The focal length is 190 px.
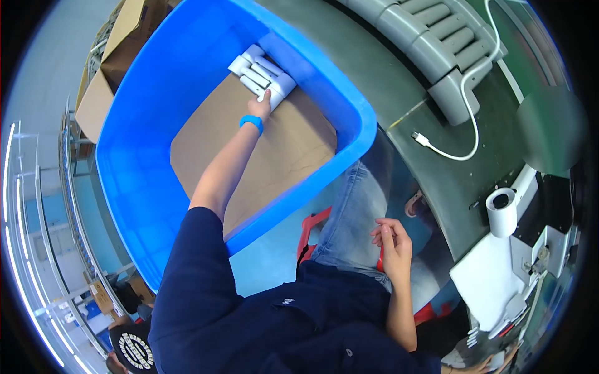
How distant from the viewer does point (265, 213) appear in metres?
0.23

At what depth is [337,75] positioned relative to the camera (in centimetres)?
17.9

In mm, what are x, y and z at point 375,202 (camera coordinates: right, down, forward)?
(195, 47, 425)

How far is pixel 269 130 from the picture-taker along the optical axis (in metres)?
0.54

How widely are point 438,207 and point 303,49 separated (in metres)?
0.27

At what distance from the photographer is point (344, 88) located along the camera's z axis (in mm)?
180

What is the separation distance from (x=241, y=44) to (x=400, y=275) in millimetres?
688

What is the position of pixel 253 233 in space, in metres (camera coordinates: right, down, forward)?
(-0.050, 0.064, 0.236)

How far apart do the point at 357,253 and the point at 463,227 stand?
0.861 feet

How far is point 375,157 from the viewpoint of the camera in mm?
430

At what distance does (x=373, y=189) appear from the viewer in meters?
0.43

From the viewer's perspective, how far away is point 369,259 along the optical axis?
41.7cm

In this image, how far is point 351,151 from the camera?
0.19m

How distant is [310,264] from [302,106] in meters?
0.43

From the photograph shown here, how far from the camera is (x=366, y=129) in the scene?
182 millimetres

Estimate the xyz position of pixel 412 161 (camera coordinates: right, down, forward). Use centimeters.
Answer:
(15.4, -2.8, 21.3)
